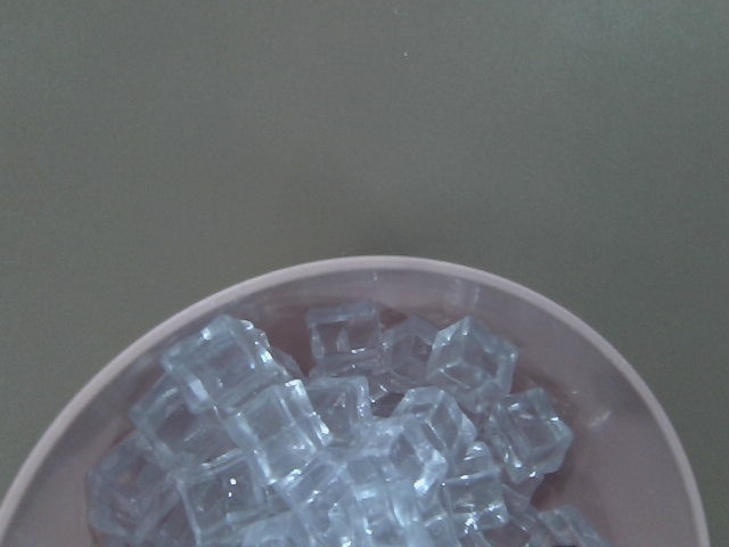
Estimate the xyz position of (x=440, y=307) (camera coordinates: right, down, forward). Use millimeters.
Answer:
(26, 11, 185)

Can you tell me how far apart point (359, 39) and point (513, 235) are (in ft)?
0.378

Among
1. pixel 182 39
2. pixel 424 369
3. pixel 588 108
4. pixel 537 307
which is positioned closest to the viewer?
pixel 537 307

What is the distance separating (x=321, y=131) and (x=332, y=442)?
13.5 centimetres

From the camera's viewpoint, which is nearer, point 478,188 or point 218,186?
point 218,186

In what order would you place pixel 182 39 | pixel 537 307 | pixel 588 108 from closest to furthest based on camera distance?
pixel 537 307 < pixel 182 39 < pixel 588 108

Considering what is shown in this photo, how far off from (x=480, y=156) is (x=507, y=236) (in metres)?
0.040

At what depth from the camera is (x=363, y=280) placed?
165 mm

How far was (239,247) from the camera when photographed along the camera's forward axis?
0.230 meters

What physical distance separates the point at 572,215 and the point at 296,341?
0.494ft

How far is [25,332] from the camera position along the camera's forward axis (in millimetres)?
213

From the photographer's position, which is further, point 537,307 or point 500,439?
point 500,439

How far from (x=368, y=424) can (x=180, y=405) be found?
0.204ft

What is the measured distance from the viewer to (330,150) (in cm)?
23.7

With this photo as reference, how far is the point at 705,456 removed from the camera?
271mm

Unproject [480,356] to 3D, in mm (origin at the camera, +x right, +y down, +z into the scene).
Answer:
(40, 28, 185)

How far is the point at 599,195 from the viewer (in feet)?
0.859

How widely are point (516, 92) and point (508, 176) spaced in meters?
0.040

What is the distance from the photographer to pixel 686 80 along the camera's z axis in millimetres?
271

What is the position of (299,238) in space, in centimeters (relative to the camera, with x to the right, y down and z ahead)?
(-2.9, -1.7, 23.5)

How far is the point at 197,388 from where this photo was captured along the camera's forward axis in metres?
0.150

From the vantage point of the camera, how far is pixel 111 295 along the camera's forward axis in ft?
0.720

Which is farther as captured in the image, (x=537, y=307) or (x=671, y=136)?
(x=671, y=136)
